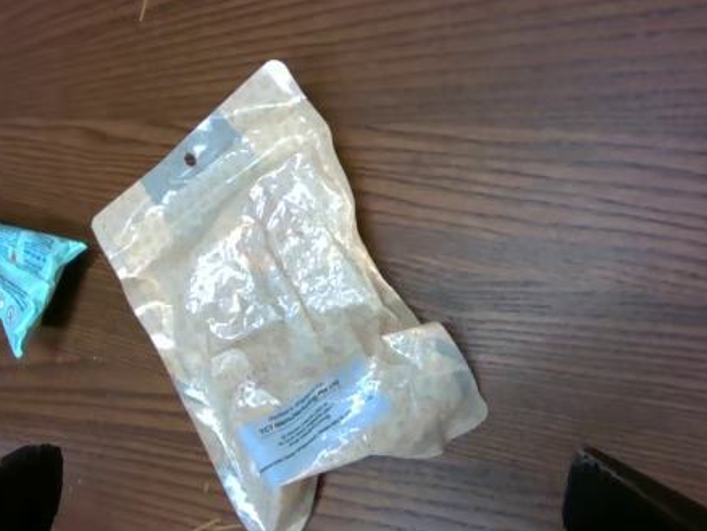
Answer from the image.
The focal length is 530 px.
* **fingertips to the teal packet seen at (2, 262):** 13.3 inches
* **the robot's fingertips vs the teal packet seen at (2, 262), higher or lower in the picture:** lower
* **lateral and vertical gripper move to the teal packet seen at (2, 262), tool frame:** 8.3 inches to the left and 2.5 inches down
